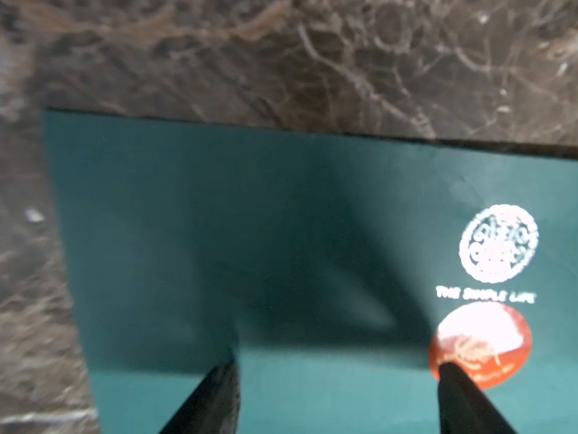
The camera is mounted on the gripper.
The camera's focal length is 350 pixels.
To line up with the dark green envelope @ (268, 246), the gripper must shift left.
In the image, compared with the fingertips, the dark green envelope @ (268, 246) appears higher.
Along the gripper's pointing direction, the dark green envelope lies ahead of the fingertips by 11 mm.
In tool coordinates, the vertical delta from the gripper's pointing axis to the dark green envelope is 34 mm up.
